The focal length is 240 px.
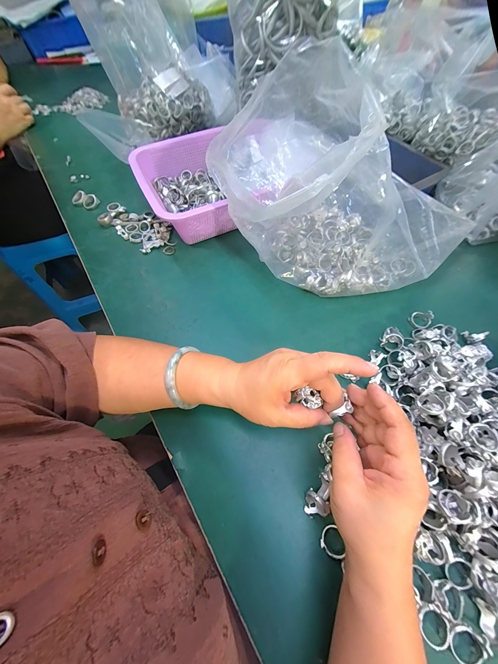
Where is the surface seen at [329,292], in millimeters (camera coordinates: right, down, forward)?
(123, -60, 365)

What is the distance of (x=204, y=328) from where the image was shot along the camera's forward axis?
1.176 ft

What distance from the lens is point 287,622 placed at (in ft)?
0.693

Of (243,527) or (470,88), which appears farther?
(470,88)

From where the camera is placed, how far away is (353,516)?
174 mm

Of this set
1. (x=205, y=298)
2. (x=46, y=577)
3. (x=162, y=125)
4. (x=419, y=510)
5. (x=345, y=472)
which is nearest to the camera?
(x=46, y=577)

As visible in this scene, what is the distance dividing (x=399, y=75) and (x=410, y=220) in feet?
1.324

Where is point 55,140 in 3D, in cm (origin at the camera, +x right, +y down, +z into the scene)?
(-47.0, -46.5, 58.5)

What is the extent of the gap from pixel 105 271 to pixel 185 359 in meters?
0.257

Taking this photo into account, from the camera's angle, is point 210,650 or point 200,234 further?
point 200,234

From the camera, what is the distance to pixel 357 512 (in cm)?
17.3

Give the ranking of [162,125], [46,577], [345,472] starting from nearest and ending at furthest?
[46,577] < [345,472] < [162,125]

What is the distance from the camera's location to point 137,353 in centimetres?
26.4

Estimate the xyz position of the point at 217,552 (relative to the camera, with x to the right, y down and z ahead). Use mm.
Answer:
(-31, 213, 233)

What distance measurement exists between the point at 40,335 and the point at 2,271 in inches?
63.20

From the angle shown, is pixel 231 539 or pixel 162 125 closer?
pixel 231 539

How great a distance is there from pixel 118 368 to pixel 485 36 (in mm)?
749

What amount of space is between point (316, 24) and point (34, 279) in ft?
3.528

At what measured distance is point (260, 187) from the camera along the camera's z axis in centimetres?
36.1

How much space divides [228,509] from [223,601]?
0.073 meters

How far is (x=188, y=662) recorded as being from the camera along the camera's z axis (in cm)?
14.1

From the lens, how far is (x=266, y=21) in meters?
0.426

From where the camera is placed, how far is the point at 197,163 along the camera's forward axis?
0.476m
